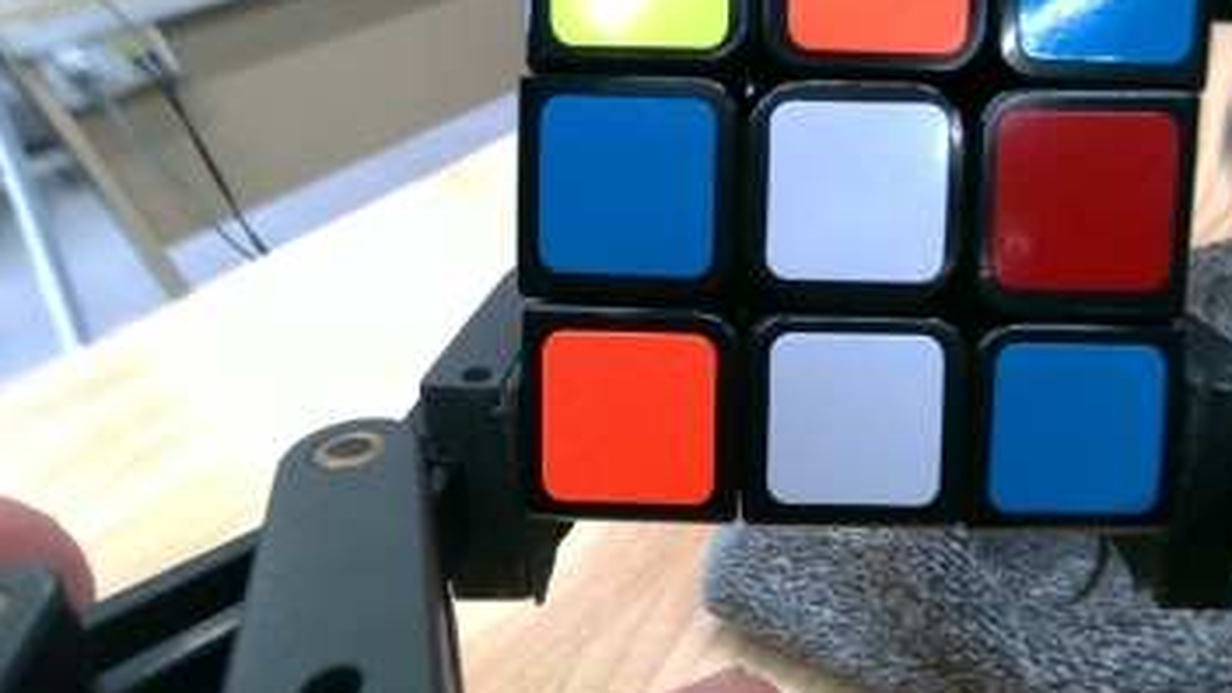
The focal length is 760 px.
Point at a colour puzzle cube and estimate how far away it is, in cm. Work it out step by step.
Pixel: (866, 75)
Opposite edges: (519, 193), (1187, 201)
Size in the image = sqrt((1187 - 519)^2 + (201 - 193)^2) = 668 px
Real size ≈ 6.3 cm
Distance from the camera = focal length * real size / size in the image = 760 * 6.3 / 668 = 7.2 cm
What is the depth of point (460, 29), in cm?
160.4
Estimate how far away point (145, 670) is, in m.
0.060
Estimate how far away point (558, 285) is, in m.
0.074
